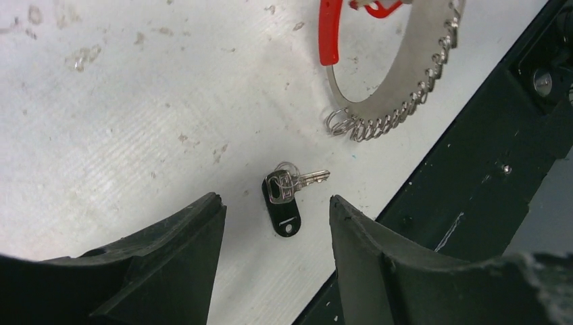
Question: Which is nearer to the camera, would you say: the spot at (488, 51) or the spot at (307, 113)?
A) the spot at (488, 51)
B) the spot at (307, 113)
Answer: B) the spot at (307, 113)

Question: Which is nearer to the camera, would you say: the spot at (546, 160) or the spot at (20, 96)?
A) the spot at (20, 96)
B) the spot at (546, 160)
Answer: A) the spot at (20, 96)

